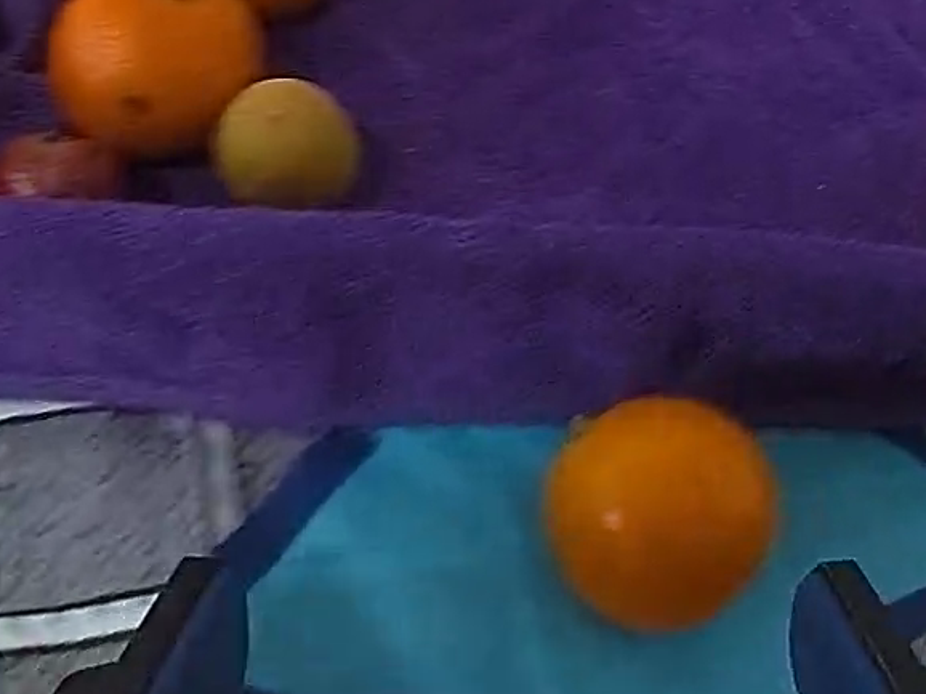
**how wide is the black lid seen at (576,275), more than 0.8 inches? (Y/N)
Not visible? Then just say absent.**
absent

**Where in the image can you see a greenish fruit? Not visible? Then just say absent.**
(285,145)

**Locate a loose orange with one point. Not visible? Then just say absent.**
(662,510)

